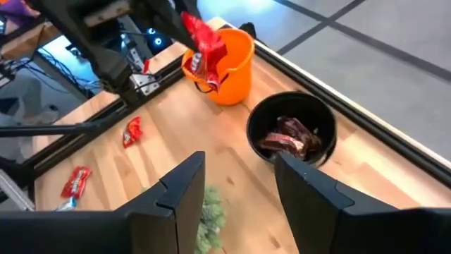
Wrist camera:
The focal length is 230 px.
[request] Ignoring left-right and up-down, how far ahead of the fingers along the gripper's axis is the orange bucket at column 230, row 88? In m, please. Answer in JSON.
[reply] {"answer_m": 0.413}
